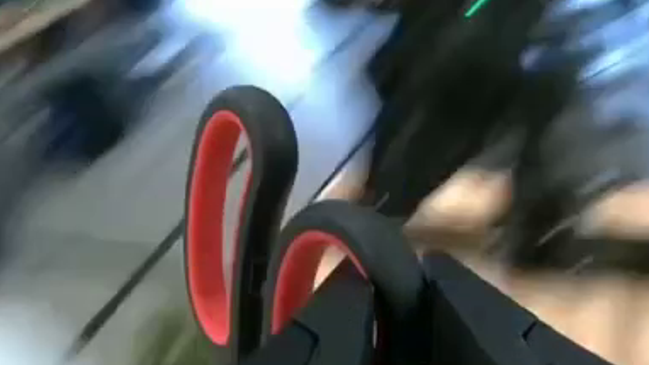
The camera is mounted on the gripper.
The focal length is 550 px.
Determine whether the red-handled scissors @ (250, 238) is located at a distance greater than 0.06 m from the camera. Write 1 for yes and 0 for no.

1

Which is nearer to us in this shot, the point at (184, 145) or the point at (99, 31)?

The point at (184, 145)

Determine the distance from the point at (99, 31) to the point at (311, 336). Round it.

4.3 m

